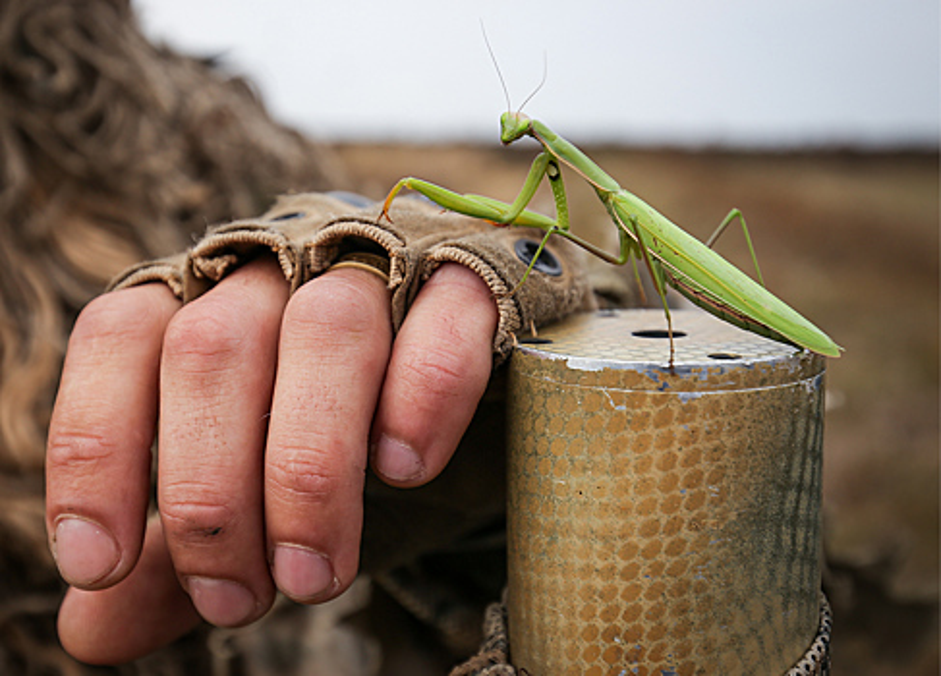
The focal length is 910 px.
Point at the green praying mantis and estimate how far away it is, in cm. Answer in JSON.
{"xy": [632, 238], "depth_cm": 18.3}
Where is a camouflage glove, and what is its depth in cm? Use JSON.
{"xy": [387, 252], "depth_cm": 14.9}
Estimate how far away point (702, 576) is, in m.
0.131
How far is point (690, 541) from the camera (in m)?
0.130
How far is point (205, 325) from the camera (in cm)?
13.5
